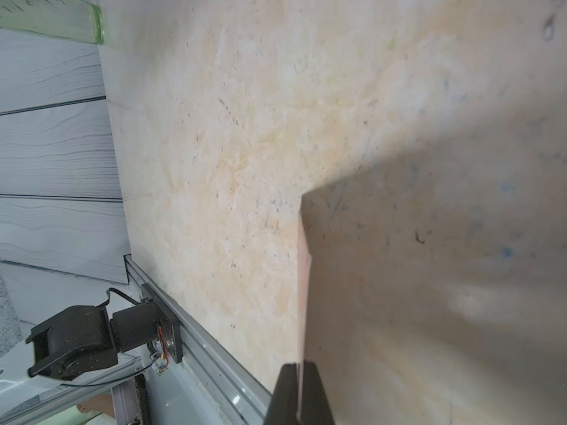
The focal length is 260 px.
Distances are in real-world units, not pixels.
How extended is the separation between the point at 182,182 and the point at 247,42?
0.574 ft

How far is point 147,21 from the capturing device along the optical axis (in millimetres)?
315

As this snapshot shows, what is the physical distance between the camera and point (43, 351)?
1.160 feet

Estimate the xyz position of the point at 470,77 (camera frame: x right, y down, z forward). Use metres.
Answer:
(0.059, -0.039, 0.078)

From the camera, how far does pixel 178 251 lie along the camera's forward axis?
35.1 cm

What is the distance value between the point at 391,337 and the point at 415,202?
0.190 feet

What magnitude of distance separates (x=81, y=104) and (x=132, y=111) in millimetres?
284

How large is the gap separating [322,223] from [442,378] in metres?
0.080

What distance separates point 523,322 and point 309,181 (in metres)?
0.101

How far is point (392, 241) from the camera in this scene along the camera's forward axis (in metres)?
0.105

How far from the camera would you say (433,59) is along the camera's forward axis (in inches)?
3.38

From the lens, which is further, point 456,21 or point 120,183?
point 120,183

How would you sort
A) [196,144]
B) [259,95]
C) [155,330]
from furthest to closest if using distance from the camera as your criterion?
[155,330] → [196,144] → [259,95]

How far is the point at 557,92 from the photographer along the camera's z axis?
6.4 centimetres

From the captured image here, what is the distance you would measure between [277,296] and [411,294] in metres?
0.101

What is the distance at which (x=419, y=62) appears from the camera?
0.089m

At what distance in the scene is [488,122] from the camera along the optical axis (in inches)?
2.97

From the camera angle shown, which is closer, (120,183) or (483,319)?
(483,319)

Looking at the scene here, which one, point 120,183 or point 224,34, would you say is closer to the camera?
point 224,34

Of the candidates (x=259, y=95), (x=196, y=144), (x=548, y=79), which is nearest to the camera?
(x=548, y=79)

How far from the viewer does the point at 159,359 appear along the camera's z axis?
1.443 ft

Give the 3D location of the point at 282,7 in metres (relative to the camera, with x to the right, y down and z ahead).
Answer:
(0.000, -0.101, 0.140)

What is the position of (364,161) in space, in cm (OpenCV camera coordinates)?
(3.6, -2.1, 11.1)
